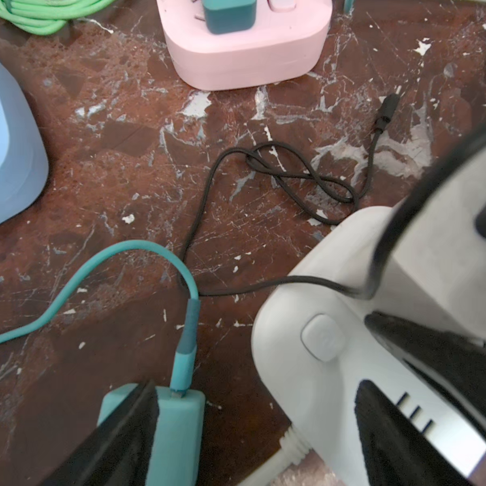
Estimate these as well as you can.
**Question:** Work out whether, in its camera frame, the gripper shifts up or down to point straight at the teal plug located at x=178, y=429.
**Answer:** Down

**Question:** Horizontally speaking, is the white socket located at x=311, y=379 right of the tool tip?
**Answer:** Yes

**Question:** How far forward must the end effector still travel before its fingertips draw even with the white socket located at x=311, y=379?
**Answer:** 0.5 inches

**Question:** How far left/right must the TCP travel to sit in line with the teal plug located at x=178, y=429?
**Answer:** 1.2 inches to the left

